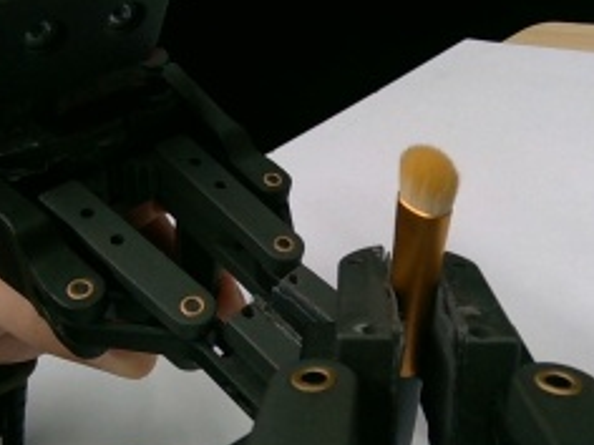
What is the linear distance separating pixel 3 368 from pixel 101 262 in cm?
13.3

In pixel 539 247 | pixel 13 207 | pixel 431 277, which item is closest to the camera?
pixel 431 277

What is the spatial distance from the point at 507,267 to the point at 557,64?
25.8 cm

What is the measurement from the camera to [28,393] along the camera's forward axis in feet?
1.207

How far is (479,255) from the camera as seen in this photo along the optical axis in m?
0.296

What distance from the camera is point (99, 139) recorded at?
5.76 inches

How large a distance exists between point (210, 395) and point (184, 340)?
0.625 ft

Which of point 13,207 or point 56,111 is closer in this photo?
point 13,207

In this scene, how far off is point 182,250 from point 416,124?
33.7 centimetres

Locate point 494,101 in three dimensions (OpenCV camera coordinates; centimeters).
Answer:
(16.2, -9.9, 43.9)

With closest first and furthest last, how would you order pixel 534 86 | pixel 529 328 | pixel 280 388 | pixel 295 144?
pixel 280 388 → pixel 529 328 → pixel 534 86 → pixel 295 144

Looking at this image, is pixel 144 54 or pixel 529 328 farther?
pixel 529 328

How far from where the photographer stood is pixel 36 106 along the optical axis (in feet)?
0.479

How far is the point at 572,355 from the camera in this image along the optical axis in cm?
22.1

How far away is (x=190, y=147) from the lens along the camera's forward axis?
0.155 metres

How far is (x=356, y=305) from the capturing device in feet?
0.270

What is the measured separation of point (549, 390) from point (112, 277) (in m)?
0.095

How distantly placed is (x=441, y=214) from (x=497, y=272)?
0.217 metres

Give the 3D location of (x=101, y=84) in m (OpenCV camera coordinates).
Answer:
(-0.052, -0.037, 0.155)

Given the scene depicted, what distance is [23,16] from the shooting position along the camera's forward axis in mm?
128

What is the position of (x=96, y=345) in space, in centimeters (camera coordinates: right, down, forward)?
(-4.4, 2.7, 12.4)

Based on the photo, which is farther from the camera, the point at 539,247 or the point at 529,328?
the point at 539,247

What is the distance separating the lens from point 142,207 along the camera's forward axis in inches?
6.67
